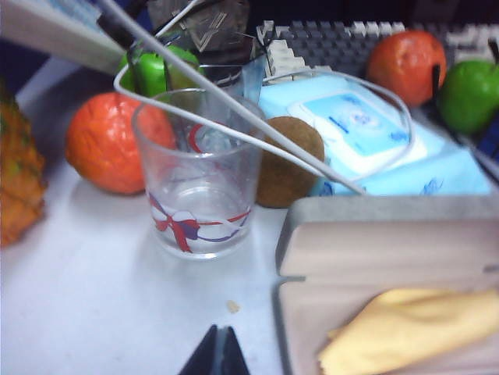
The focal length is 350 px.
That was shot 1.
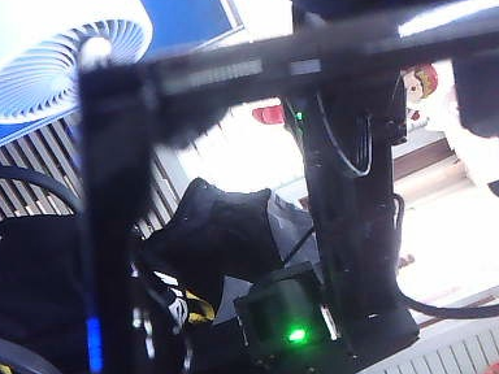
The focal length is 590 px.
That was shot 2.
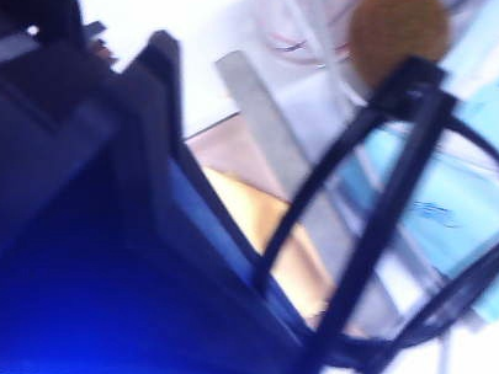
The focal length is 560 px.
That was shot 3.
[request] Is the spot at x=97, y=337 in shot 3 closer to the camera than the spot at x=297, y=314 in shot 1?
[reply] Yes
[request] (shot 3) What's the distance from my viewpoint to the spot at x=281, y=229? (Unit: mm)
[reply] 117 mm
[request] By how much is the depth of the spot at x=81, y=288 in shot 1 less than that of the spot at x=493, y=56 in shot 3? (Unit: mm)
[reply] 87 mm
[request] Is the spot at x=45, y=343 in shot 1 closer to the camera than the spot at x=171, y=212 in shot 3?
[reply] No
